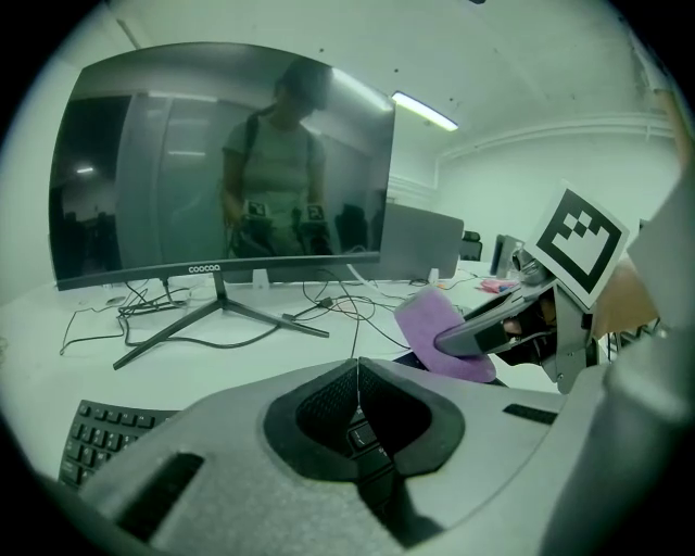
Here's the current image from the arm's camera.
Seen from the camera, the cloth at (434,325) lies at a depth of 16 cm.
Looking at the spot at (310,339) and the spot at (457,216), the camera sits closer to the spot at (310,339).
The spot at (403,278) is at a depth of 54 cm.
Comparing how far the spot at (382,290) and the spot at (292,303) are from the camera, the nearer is the spot at (292,303).
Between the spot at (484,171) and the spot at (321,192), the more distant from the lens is the spot at (484,171).
